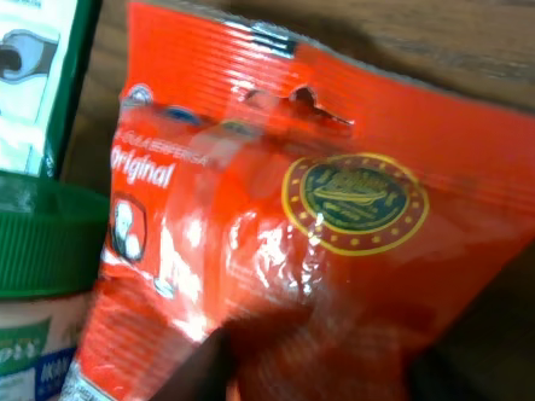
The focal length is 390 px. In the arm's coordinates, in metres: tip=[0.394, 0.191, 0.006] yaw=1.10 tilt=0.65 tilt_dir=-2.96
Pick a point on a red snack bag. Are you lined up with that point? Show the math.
Red snack bag: pixel (333, 195)
Spot straight below the gripper: (303, 359)
Gap right in the image ≈ 0.014 m
Gap up in the image ≈ 0.037 m
Image right, in the arm's axes = (cos(yaw), sin(yaw)) = (cos(1.10), sin(1.10)) = (0.454, 0.891)
Image up, in the arm's axes = (-sin(yaw), cos(yaw)) = (-0.891, 0.454)
Move = gap right × image right + gap up × image up = 0.014 × (0.454, 0.891) + 0.037 × (-0.891, 0.454) = (-0.027, 0.029) m
New position = tip + move = (0.394, 0.191) + (-0.027, 0.029) = (0.367, 0.220) m
Distance to move = √((-0.027)² + 0.029²) = 0.040 m
Lined up (within 0.02 m)? 0.040 ≥ 0.02, so no
